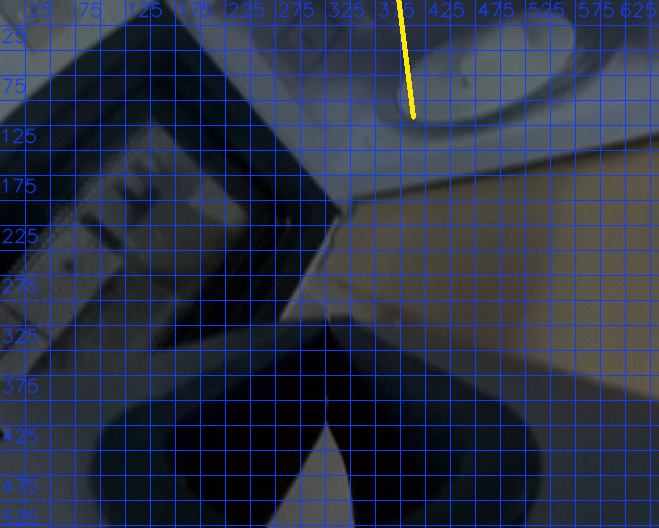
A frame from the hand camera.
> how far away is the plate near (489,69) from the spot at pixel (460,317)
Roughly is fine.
~0.18 meters
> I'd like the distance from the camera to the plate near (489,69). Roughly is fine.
Its depth is about 0.23 meters.
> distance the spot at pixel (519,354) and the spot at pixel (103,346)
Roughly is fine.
They're about 0.25 meters apart.
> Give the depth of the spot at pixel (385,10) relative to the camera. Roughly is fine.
Looks like 0.40 meters.
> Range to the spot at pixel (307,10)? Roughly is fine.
Roughly 0.32 meters from the viewpoint.
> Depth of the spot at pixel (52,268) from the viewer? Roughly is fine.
Its depth is about 0.20 meters.
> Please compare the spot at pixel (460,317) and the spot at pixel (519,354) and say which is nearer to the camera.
The spot at pixel (519,354) sits closer.
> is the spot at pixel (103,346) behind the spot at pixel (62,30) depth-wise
no
